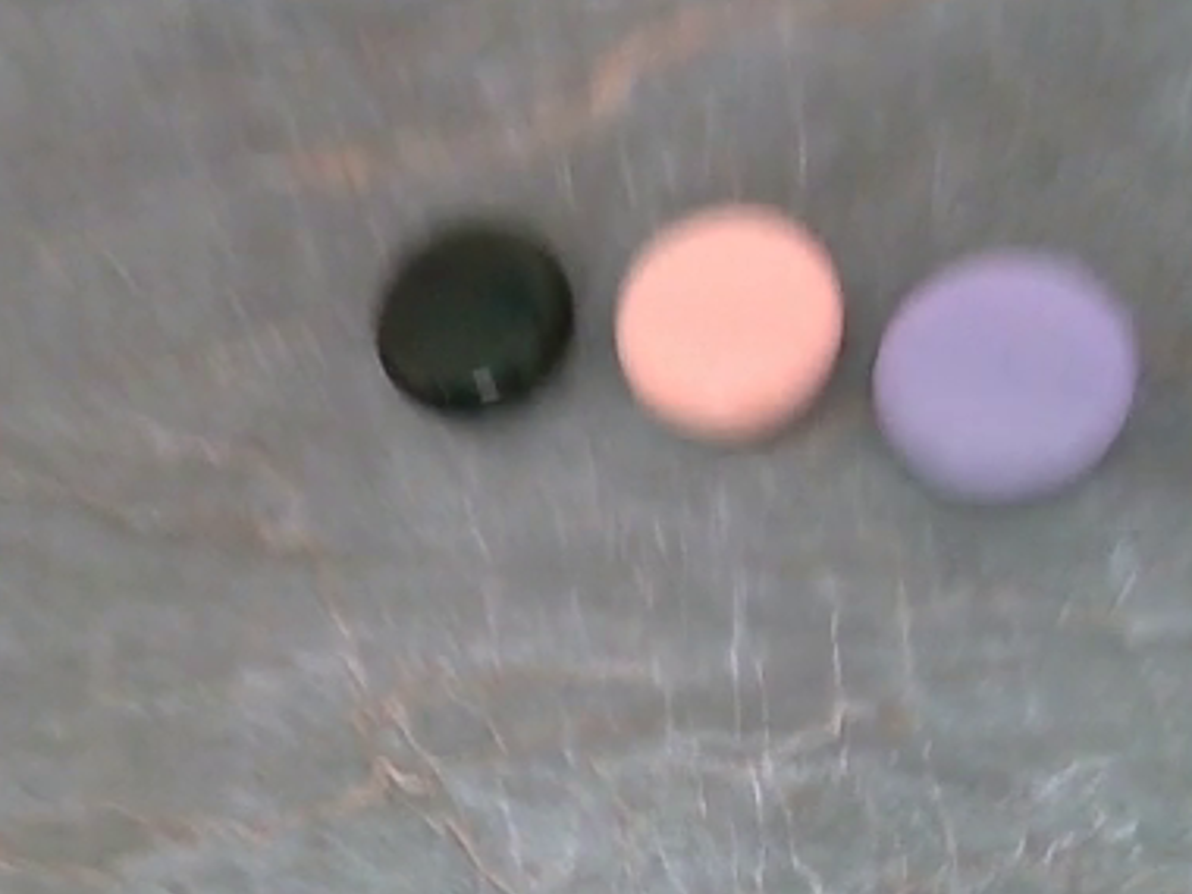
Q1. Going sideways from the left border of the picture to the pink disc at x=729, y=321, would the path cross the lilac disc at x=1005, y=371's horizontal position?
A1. No

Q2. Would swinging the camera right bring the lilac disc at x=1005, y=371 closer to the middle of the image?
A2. Yes

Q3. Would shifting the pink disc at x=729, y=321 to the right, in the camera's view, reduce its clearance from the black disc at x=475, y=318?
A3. No

